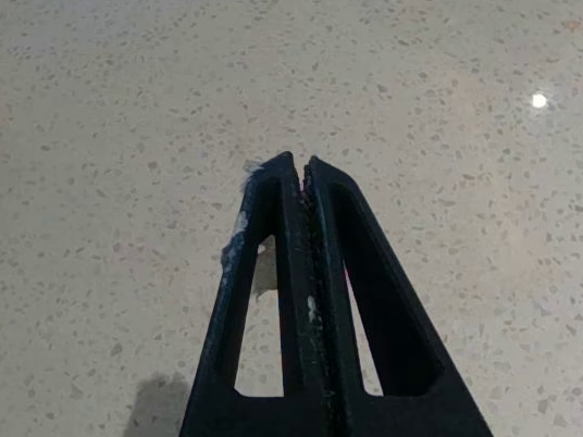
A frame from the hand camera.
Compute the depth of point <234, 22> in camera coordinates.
That's 0.361 metres.

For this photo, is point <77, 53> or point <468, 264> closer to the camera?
It's point <468, 264>.

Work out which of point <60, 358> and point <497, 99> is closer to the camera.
Point <60, 358> is in front.

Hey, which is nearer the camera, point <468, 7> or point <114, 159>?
Point <114, 159> is closer to the camera.

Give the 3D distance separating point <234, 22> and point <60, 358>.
0.192 metres

